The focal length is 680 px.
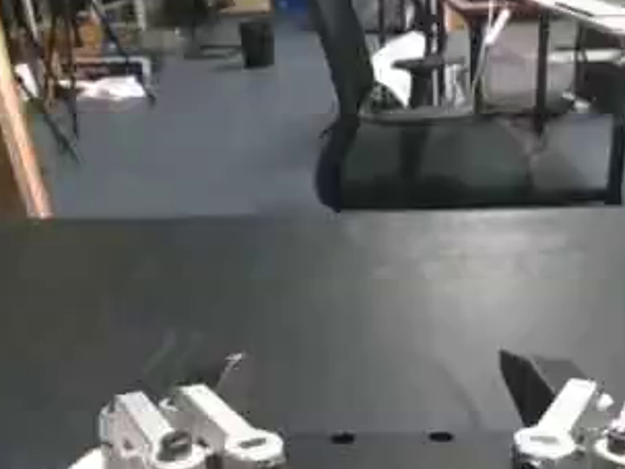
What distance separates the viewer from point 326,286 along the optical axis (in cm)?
49.8

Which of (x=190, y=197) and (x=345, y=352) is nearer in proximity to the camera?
(x=345, y=352)

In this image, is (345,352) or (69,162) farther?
(69,162)

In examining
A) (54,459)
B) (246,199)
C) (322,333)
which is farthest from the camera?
(246,199)

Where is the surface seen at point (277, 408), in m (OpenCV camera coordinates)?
(-0.019, 0.096, 0.380)

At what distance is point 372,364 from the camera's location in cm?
40.8

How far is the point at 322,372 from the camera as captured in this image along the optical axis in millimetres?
406

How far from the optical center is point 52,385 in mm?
417

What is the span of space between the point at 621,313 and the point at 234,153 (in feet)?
10.208

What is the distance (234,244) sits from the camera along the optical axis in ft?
1.882

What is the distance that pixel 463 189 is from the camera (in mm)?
1640

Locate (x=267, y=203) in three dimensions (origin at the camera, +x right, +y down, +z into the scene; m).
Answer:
(-0.187, -0.132, 2.836)

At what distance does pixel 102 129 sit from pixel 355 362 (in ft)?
12.700

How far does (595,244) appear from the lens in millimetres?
522

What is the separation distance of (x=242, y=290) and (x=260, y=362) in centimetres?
9.2

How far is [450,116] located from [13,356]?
1.212 m

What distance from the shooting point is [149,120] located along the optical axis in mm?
4085

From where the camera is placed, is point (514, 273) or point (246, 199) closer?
point (514, 273)

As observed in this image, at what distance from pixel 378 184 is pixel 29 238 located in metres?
1.113

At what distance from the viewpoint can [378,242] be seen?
556 mm

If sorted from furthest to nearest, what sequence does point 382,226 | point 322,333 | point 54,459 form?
point 382,226 > point 322,333 > point 54,459

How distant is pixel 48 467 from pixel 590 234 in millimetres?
423

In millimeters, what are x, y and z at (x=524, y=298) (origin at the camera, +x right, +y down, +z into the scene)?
(148, 44, 461)
